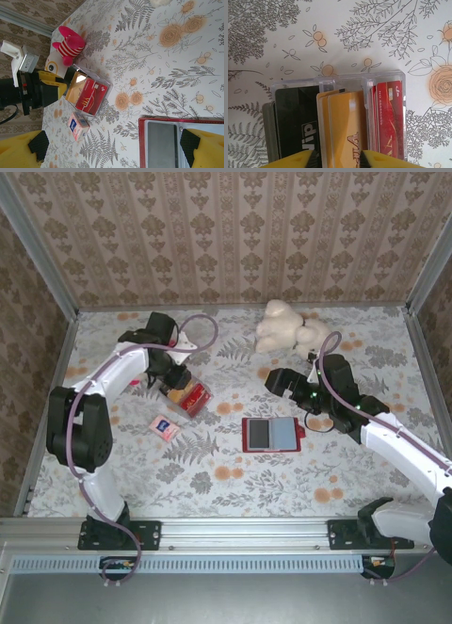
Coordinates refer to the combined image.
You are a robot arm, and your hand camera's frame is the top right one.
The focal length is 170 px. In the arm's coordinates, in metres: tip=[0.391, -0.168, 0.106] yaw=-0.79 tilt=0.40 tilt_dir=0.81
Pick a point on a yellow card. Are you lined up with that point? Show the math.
Yellow card: pixel (344, 135)
Going straight down, the gripper lands at: (338, 142)
Gap right in the image: about 0.005 m
Gap up in the image: about 0.002 m
Image right, in the arm's axes = (cos(yaw), sin(yaw)) = (cos(-0.79), sin(-0.79)) = (0.704, -0.710)
Image up, in the arm's axes = (-sin(yaw), cos(yaw)) = (0.710, 0.704)
Move = gap right * image right + gap up * image up = 0.005 * (0.704, -0.710) + 0.002 * (0.710, 0.704) = (0.005, -0.002) m
Target = tip + move = (0.391, -0.168) + (0.005, -0.002) = (0.396, -0.170) m
Length of the move = sqrt(0.005^2 + (-0.002)^2) = 0.005 m
Lined up (within 0.02 m)? 0.005 < 0.02, so yes
